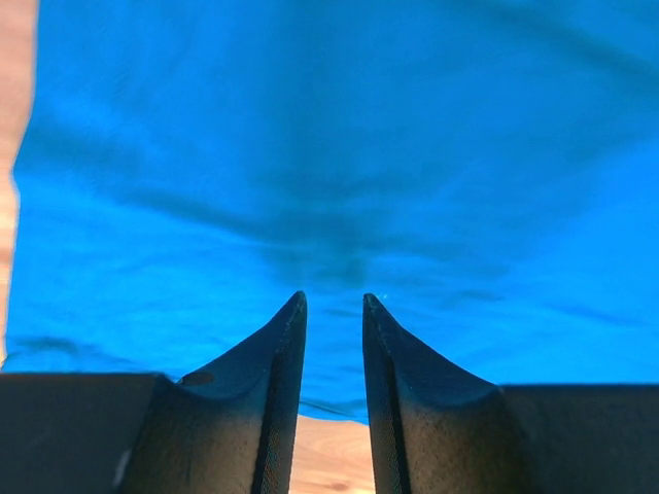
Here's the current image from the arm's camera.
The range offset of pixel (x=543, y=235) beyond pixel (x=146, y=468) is 12 cm.
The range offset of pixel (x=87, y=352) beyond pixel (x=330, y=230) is 3 cm.
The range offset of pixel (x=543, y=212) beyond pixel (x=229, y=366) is 6 cm.
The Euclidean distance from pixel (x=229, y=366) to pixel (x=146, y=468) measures 5 cm.
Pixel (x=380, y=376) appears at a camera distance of 9 cm.
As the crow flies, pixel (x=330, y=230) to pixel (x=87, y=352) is 12 cm.
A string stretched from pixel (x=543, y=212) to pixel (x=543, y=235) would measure 1 cm.
